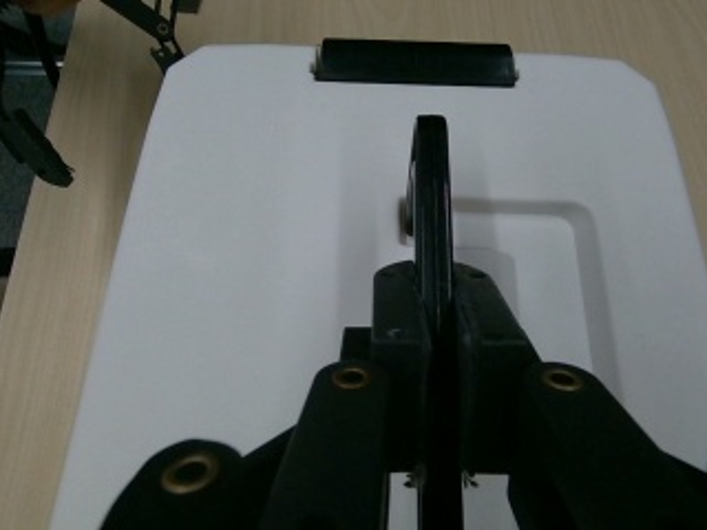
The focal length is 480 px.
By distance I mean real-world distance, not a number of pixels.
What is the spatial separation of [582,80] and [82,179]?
310 millimetres

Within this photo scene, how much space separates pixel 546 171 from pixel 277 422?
4.21 inches

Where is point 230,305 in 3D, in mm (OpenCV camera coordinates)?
(-30, 10, 122)

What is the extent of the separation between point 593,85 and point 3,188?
51.29 inches

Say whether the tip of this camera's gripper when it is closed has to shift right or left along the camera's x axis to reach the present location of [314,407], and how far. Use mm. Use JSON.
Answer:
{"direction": "left", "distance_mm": 20}

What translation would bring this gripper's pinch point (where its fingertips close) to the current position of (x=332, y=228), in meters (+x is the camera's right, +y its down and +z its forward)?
(-0.021, -0.017, 0.024)

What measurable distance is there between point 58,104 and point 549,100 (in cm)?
34.4

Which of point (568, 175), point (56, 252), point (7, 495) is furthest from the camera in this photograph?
point (56, 252)

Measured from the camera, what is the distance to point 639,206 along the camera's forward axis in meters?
0.139

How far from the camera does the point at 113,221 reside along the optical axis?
1.042 ft

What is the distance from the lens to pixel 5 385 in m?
0.281

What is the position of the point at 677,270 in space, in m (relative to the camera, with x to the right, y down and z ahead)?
(0.090, 0.002, 0.128)

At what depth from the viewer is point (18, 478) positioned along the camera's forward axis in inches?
10.35

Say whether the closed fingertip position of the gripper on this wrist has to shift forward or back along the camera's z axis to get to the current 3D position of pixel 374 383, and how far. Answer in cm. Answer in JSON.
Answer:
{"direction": "back", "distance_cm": 4.4}

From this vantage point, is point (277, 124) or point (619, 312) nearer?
point (619, 312)

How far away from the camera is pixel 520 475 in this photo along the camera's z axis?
69mm

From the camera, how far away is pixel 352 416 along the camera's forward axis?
6.2 cm

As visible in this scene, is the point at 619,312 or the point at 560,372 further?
the point at 619,312

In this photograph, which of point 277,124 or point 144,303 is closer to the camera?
point 144,303

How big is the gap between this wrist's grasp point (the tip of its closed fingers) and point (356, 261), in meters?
0.025

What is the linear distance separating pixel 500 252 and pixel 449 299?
0.196 feet

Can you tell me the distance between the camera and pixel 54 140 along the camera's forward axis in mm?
342

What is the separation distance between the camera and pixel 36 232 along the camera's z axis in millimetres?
316

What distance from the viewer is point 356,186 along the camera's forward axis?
142mm

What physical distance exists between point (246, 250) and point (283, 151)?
3.6cm

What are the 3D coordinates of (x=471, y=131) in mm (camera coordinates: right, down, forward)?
(38, -43, 154)

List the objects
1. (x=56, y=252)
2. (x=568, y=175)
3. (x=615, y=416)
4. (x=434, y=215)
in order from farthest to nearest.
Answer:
(x=56, y=252), (x=568, y=175), (x=434, y=215), (x=615, y=416)
